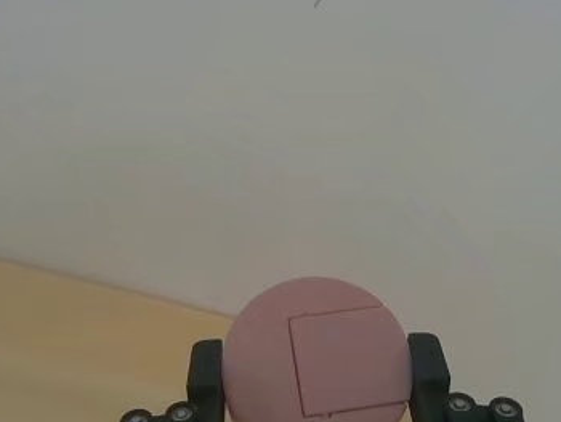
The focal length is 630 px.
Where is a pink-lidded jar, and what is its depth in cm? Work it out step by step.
Location: (308, 421)
Edges: (223, 380), (409, 380)
Span in the image = 409 − 223 = 186 px
True span ≈ 4.8 cm
Distance = focal length × true span ÷ span in the image = 630 × 4.8 ÷ 186 = 16.3 cm
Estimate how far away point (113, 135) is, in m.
0.34
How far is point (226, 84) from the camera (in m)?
0.31
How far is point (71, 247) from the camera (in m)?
0.40
